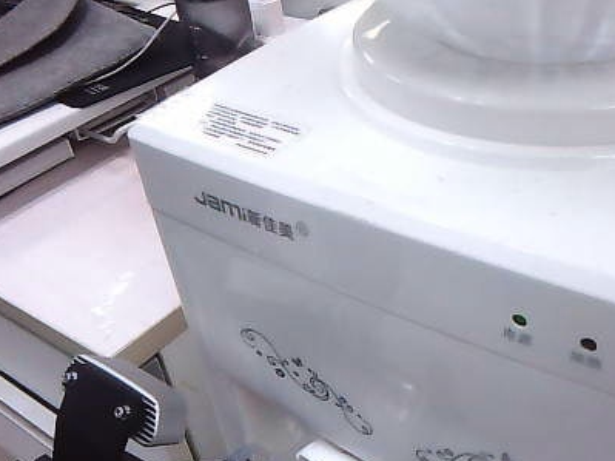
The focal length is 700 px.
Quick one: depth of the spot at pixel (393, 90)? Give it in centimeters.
about 30.7 cm
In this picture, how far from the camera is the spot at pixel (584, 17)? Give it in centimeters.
about 24.1 cm
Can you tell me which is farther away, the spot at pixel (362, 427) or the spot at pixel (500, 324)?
the spot at pixel (362, 427)
